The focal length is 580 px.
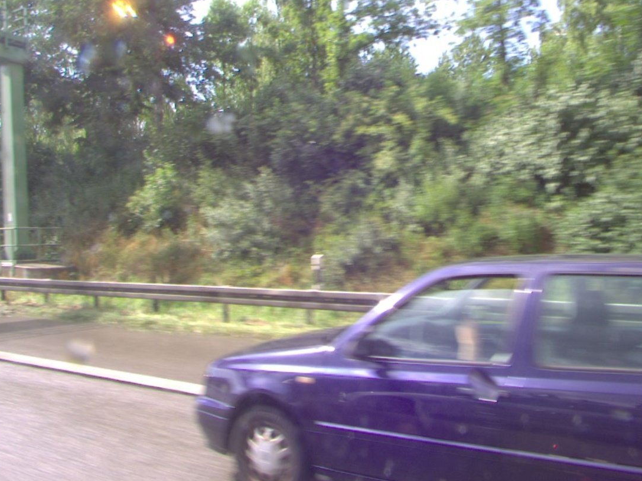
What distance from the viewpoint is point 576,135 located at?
1182cm

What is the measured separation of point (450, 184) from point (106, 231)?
12.5 metres

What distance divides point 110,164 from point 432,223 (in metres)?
15.1

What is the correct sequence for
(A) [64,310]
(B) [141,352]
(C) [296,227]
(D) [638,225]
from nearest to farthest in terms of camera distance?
(B) [141,352] < (D) [638,225] < (A) [64,310] < (C) [296,227]

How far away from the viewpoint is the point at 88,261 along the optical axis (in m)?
19.0

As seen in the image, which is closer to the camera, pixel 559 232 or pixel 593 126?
pixel 559 232

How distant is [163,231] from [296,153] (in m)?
5.59

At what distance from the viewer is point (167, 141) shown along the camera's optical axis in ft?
68.2

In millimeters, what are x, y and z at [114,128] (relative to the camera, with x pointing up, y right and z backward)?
(4311, -8160, -23746)

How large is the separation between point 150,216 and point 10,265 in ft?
14.4

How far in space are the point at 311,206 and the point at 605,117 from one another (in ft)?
24.9

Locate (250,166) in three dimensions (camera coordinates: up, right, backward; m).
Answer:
(2.18, -2.13, -17.97)

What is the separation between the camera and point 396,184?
14.7m

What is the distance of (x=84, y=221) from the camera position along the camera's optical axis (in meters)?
21.3

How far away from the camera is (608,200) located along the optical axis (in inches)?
410

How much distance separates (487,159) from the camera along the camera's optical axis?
42.4ft

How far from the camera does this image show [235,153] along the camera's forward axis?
19.0m

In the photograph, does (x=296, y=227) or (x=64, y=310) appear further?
(x=296, y=227)

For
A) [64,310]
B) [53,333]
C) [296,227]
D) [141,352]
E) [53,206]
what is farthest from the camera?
[53,206]

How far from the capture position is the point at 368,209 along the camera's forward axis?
47.1 feet

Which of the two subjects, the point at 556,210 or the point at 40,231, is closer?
the point at 556,210

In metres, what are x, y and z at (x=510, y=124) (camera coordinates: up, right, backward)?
(2.64, 4.49, -13.42)

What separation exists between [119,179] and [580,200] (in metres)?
16.5
